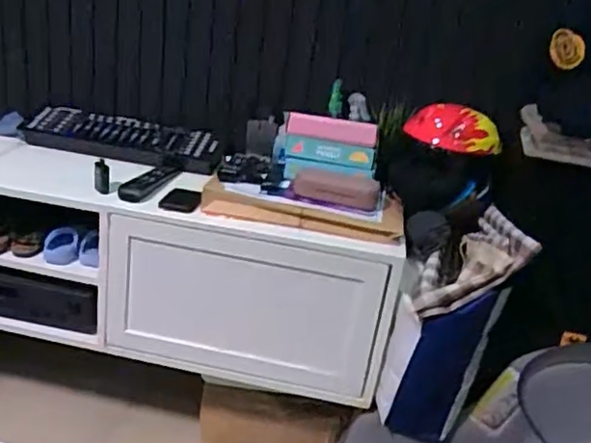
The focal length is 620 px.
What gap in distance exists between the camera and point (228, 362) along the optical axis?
127.9 cm

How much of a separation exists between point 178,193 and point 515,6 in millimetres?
765

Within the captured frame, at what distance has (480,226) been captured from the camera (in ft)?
4.126

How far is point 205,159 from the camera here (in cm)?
141.1

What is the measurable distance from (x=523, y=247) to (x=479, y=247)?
86mm

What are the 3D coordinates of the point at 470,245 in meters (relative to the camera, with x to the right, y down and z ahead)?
(0.325, 0.044, 1.190)

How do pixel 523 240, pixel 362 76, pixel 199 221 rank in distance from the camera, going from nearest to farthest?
1. pixel 523 240
2. pixel 199 221
3. pixel 362 76

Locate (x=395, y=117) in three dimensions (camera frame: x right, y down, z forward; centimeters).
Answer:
(21.6, -22.5, 137.5)

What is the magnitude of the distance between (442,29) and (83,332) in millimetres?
991

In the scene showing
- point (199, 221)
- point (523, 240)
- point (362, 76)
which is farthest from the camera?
point (362, 76)

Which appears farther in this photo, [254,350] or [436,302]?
[254,350]

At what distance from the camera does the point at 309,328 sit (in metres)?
1.231

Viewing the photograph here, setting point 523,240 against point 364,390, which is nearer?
point 523,240

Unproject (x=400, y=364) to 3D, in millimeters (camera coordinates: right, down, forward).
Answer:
(198, 271, 1194)

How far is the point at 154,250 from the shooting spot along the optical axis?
3.983 feet

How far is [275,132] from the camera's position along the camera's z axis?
1450 millimetres

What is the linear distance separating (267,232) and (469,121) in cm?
44.8

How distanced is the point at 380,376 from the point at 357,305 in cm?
15.3

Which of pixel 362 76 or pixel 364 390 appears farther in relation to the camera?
pixel 362 76

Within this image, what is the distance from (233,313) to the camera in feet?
4.086

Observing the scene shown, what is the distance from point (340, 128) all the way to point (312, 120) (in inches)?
2.36

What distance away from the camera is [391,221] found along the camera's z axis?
3.962ft

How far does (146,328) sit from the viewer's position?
1.281 meters
